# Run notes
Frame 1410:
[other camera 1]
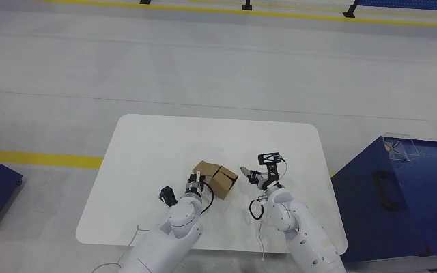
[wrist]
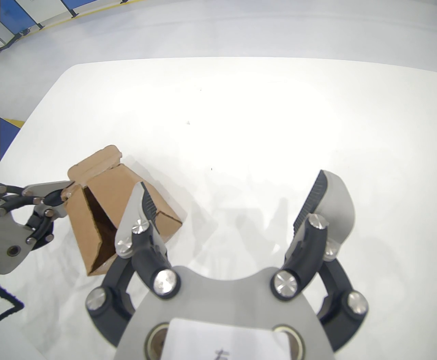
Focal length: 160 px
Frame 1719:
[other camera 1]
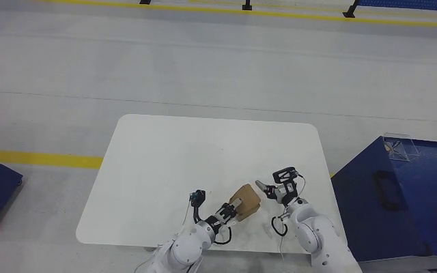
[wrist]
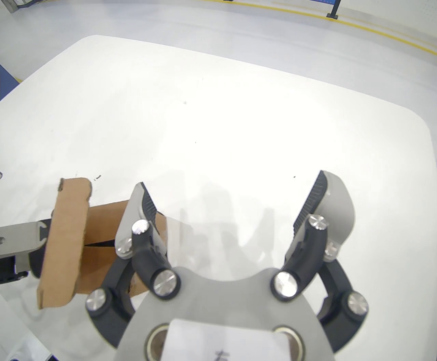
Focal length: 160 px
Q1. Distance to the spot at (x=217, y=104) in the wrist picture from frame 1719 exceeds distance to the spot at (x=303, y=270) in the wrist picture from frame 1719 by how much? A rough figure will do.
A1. 266 mm

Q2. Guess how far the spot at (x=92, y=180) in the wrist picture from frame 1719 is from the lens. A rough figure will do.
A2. 253 mm

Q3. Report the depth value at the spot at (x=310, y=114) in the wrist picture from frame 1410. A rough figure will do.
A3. 262 mm

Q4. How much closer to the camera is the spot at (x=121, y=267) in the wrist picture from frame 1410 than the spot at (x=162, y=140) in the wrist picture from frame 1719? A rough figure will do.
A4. 216 mm

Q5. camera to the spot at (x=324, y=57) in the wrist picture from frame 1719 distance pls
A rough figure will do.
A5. 1561 mm

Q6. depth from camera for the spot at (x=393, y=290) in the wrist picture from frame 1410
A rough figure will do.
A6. 160 mm

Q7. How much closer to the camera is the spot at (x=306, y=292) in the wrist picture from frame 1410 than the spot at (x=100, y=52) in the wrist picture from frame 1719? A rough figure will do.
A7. 268 mm

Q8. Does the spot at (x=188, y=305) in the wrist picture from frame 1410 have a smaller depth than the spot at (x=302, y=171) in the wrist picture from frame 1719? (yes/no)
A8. yes

